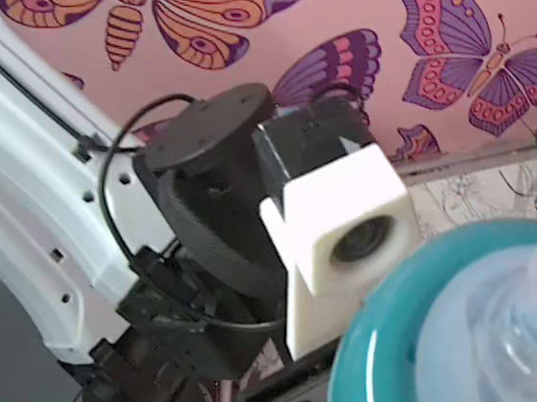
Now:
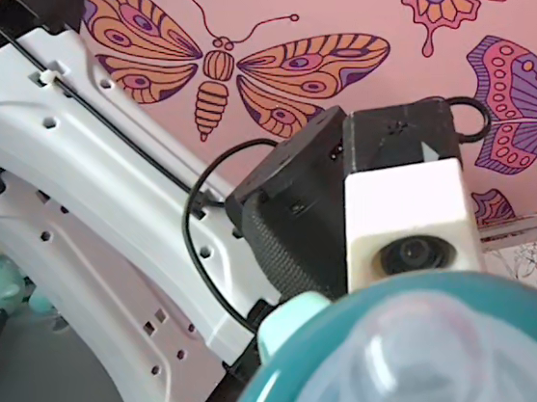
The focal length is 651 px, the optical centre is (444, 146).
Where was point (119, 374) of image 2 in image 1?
[31, 304]
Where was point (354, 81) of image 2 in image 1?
[279, 10]
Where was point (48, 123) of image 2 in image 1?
moved
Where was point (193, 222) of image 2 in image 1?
moved
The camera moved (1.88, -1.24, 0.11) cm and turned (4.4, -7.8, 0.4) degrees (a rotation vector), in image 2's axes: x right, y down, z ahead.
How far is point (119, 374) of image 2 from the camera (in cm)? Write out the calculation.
In image 1: (31, 304)
Lens distortion: small, but non-square pixels can throw off triangulation
Estimated depth: about 42.6 cm
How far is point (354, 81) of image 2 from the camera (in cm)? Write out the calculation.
In image 1: (279, 10)
Lens distortion: small, but non-square pixels can throw off triangulation
Estimated depth: about 71.6 cm
